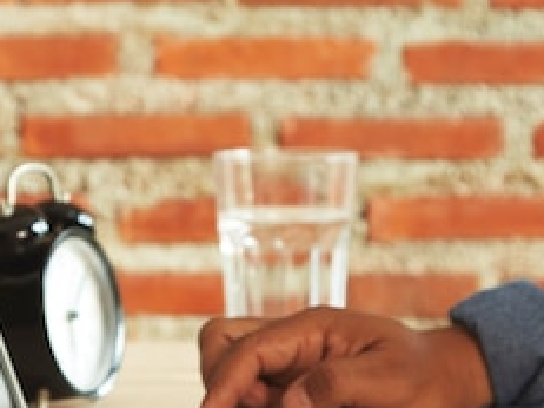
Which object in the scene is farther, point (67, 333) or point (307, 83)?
point (307, 83)

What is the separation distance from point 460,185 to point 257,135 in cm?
23

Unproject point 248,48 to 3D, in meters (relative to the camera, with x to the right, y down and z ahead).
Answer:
(-0.03, -0.17, 2.00)

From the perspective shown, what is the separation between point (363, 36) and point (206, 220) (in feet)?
0.86

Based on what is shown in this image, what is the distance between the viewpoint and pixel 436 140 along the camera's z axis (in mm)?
2025

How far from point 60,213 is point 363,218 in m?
0.72

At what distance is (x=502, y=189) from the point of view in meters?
2.04

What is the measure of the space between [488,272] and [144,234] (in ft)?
1.25

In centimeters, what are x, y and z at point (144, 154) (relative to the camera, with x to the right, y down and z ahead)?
(-14, -5, 200)

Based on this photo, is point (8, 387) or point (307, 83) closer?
point (8, 387)

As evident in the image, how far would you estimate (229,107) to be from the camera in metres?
2.01

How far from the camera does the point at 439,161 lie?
2032 millimetres

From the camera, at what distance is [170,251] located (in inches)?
79.5

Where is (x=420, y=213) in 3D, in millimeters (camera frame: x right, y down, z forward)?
(162, 10, 2036)

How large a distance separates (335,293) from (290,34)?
23.8 inches

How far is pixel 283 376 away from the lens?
47.2 inches

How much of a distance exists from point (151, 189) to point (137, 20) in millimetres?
186

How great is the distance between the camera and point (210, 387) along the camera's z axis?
1.16 metres

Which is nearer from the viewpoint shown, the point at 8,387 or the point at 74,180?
the point at 8,387

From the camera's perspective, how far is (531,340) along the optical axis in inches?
49.7

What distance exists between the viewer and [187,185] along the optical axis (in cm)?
201
